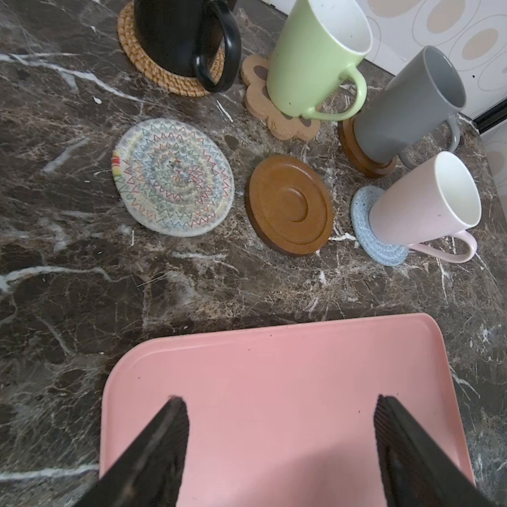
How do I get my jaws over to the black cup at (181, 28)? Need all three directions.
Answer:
It's 8.3 centimetres to the left, 14.1 centimetres up and 24.1 centimetres forward.
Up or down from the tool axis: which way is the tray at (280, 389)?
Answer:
To aim directly at the tray at (280, 389), the end effector must shift, in its own frame, down.
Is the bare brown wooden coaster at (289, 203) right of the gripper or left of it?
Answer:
Easy: right.
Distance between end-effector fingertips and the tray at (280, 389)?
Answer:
17.4 centimetres.
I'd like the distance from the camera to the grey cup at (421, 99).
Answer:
The camera is 32.2 centimetres from the grey cup at (421, 99).
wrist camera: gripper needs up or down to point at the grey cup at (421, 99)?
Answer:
Direction: up.
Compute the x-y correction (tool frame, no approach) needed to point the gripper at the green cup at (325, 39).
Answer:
Jog 4.3 centimetres to the right and 13.5 centimetres up.
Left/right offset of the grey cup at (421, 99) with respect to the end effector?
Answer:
Approximately 16.3 centimetres to the right.
